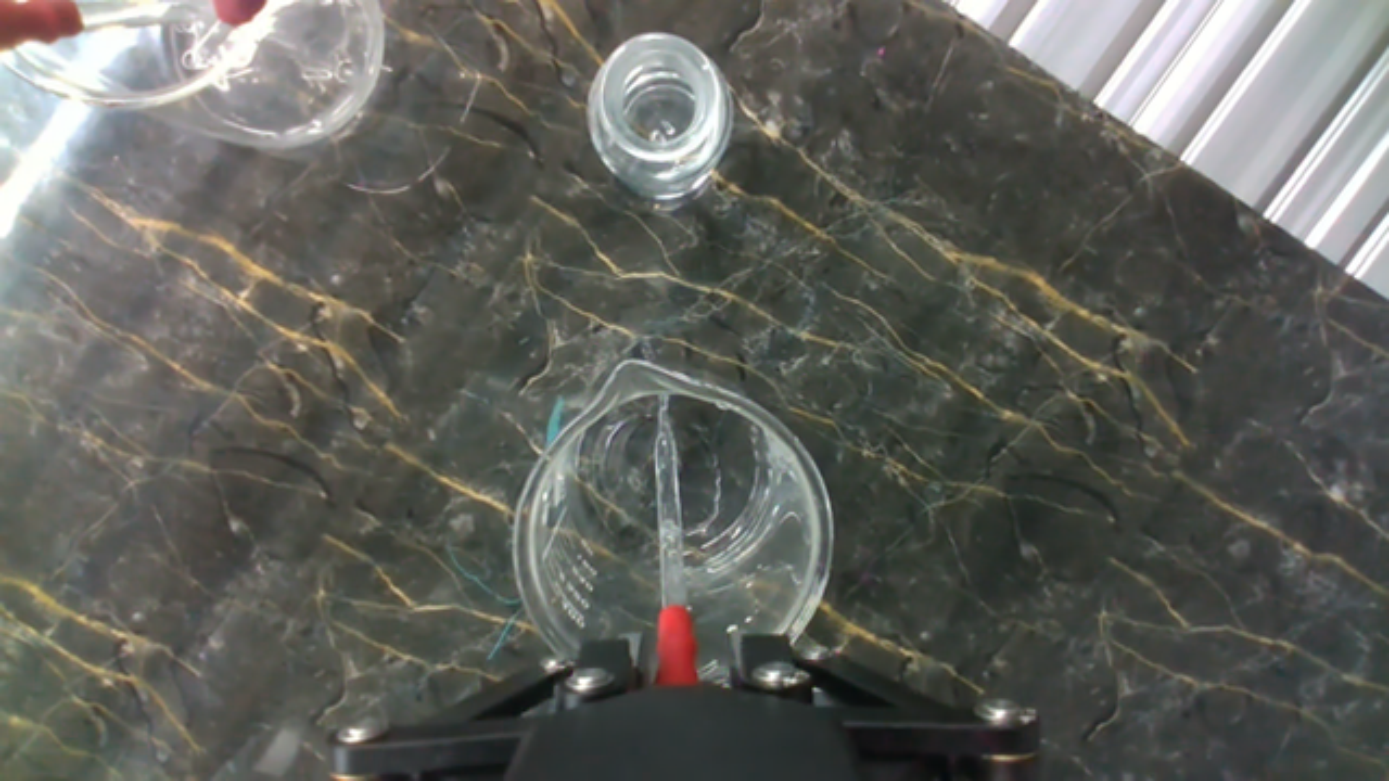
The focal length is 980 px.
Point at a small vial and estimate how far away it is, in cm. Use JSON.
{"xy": [658, 96], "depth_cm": 33.8}
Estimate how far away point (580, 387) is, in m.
0.366
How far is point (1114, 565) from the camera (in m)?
0.379
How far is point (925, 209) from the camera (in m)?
0.364
